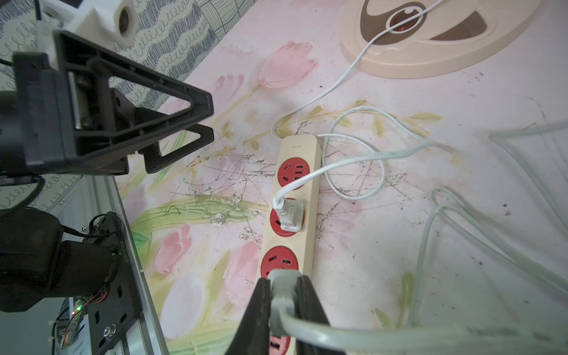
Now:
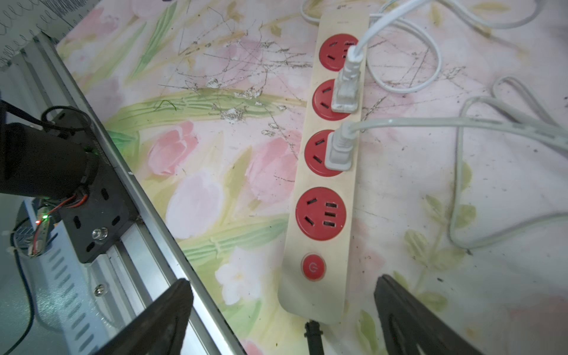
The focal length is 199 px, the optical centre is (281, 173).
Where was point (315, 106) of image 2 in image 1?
[271, 223]
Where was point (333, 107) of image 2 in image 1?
[282, 227]
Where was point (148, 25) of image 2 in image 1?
[169, 144]
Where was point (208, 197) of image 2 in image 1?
[193, 297]
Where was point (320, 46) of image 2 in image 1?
[279, 168]
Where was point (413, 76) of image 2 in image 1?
[361, 183]
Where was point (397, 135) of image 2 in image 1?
[348, 242]
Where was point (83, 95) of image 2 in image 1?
[121, 200]
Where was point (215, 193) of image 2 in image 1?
[199, 294]
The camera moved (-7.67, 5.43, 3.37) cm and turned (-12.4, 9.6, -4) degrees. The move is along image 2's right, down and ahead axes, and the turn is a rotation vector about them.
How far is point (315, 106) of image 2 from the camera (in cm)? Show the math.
Match in image 1: (271, 223)
Lens distortion: small
Without the rotation = (271, 223) rotated by (12.4, -9.6, 4) degrees = (236, 178)
Shift in x = 236 - 315 = -79 px
Pixels from centre = 236 - 281 = -45 px
Depth = (focal length * move right - pixels from centre * move ahead) / shift = (199 * (-7.67) - (-45) * 3.37) / (-79) = (-1526.33 - (-151.65)) / (-79) = -1374.68 / (-79) = 17.4 cm
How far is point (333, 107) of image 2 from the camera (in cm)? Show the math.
Match in image 1: (282, 227)
Lens distortion: small
Without the rotation = (282, 227) rotated by (12.4, -9.6, 4) degrees = (247, 182)
Shift in x = 247 - 333 = -86 px
Pixels from centre = 247 - 281 = -34 px
Depth = (focal length * move right - pixels from centre * move ahead) / shift = (199 * (-7.67) - (-34) * 3.37) / (-86) = (-1526.33 - (-114.58)) / (-86) = -1411.75 / (-86) = 16.4 cm
